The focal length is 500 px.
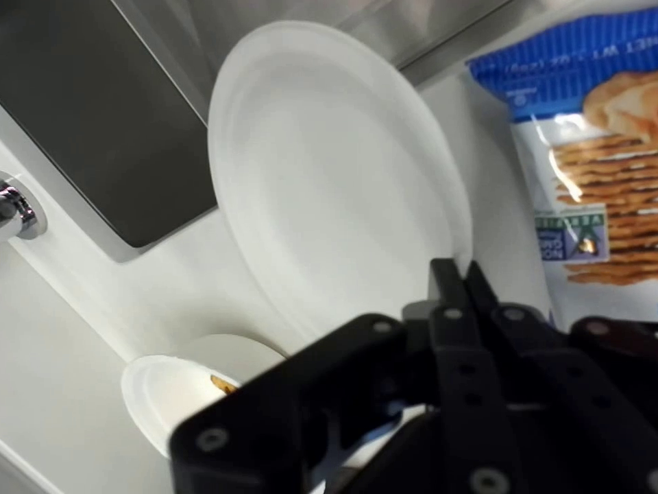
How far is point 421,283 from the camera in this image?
20.1 cm

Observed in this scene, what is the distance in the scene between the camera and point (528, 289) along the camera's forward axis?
239mm

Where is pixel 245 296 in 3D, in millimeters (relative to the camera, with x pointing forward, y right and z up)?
(333, -54, -32)

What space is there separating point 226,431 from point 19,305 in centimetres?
39.3

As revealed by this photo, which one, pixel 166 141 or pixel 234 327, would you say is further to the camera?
pixel 166 141

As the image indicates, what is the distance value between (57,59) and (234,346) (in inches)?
10.83

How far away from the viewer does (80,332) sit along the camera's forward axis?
17.20 inches

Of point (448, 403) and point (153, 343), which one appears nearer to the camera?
point (448, 403)

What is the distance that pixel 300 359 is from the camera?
108mm

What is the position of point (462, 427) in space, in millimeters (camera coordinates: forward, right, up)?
(78, 21, -29)

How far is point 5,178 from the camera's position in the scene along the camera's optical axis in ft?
1.225

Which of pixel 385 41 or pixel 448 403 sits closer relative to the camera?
pixel 448 403

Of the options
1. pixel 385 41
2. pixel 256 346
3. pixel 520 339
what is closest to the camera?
pixel 520 339

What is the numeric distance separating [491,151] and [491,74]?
49 mm

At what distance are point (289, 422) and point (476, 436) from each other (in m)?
0.033

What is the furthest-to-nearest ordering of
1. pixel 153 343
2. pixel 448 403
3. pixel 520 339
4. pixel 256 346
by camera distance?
1. pixel 153 343
2. pixel 256 346
3. pixel 520 339
4. pixel 448 403

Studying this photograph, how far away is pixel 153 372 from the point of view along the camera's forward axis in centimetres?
35.6

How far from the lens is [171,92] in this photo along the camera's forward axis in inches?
19.10

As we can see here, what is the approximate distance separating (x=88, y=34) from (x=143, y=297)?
0.770 feet

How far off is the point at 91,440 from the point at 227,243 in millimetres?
228

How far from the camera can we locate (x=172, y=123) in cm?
47.6

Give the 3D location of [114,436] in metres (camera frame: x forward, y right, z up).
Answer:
(0.429, -0.177, -0.157)

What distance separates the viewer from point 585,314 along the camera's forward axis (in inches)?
6.72
